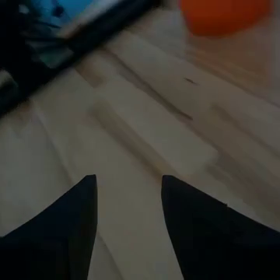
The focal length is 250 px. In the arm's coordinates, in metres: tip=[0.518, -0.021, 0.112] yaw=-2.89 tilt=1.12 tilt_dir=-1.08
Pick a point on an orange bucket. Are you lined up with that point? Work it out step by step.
Orange bucket: pixel (222, 15)
Where the gripper would land if it went straight down: (190, 259)
Error right in the image ≈ 0.099 m
Error up in the image ≈ 0.257 m
Image right, in the arm's axes = (cos(yaw), sin(yaw)) = (cos(-2.89), sin(-2.89)) = (-0.969, -0.249)
Image up, in the arm's axes = (-sin(yaw), cos(yaw)) = (0.249, -0.969)
Move = error right × image right + error up × image up = 0.099 × (-0.969, -0.249) + 0.257 × (0.249, -0.969) = (-0.032, -0.274) m
New position = tip + move = (0.518, -0.021) + (-0.032, -0.274) = (0.486, -0.295) m
Length of the move = √((-0.032)² + (-0.274)²) = 0.276 m
Lined up (within 0.02 m)? 0.276 ≥ 0.02, so no
